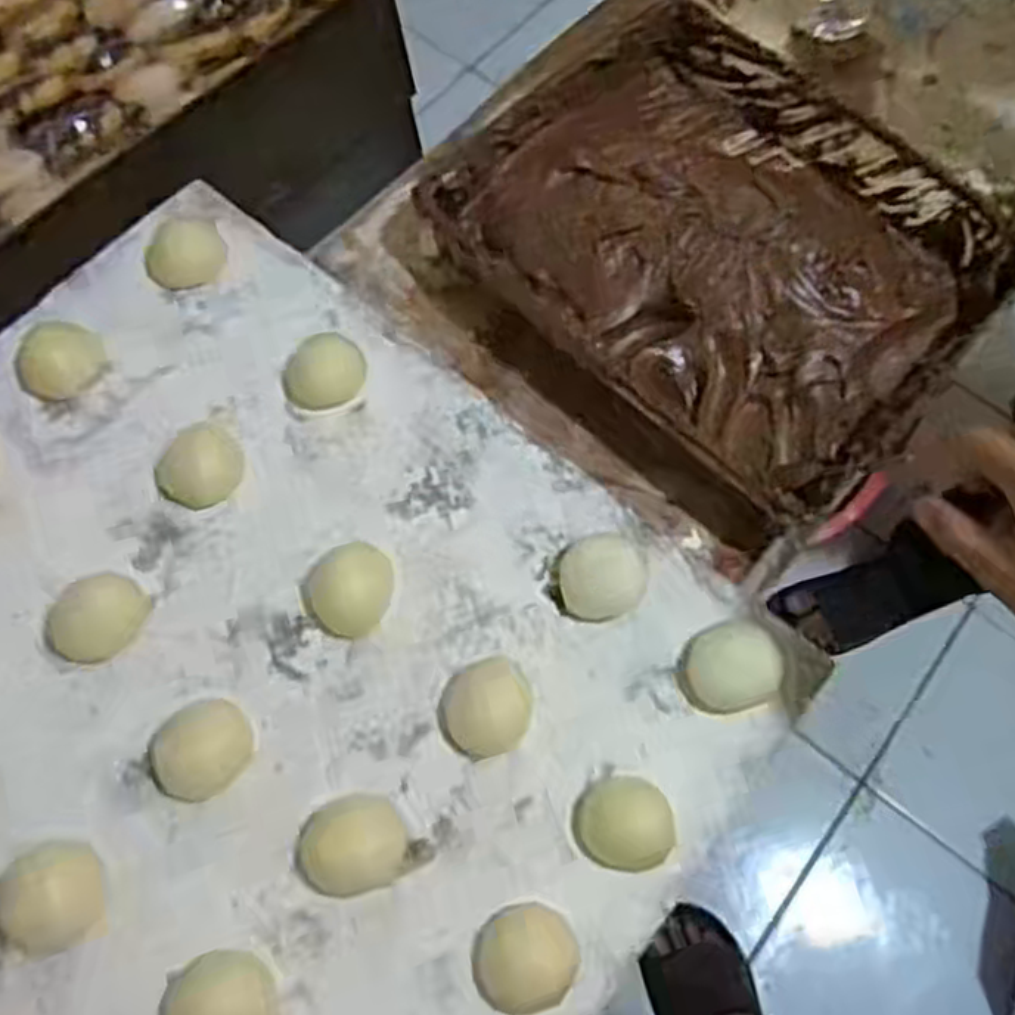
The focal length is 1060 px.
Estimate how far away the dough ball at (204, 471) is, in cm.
67.1
